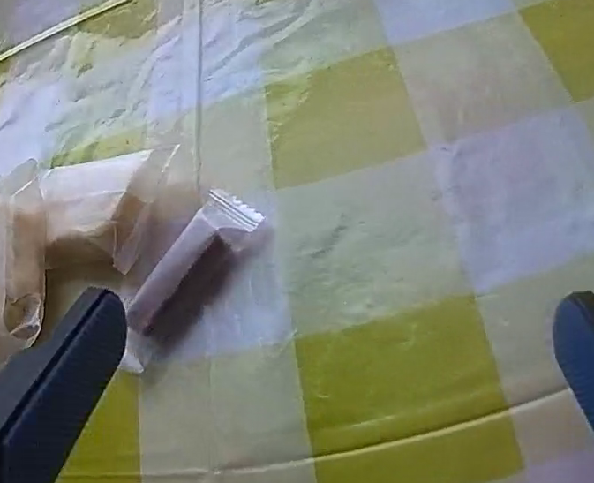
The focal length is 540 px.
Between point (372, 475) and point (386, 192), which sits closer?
point (372, 475)

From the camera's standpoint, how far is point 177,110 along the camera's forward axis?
0.764ft

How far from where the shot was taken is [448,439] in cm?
14.0

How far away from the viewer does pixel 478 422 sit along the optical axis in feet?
0.46

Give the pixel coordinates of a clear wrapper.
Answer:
(201,261)

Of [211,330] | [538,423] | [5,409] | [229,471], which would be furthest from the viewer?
[211,330]

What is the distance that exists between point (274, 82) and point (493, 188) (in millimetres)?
104

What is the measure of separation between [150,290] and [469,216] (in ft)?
0.35

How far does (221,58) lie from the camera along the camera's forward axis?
0.24m

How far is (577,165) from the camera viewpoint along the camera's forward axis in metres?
0.16

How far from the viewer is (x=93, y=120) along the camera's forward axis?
0.25 m

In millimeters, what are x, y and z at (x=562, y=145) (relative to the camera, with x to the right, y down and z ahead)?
(89, -30, 166)

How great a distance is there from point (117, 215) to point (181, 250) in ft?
0.09

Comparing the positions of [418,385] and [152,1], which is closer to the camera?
[418,385]

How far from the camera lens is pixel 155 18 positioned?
0.878 ft

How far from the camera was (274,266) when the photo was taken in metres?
0.18

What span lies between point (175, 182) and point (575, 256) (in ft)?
0.48

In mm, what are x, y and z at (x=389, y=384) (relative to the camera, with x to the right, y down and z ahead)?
(26, 42, 152)
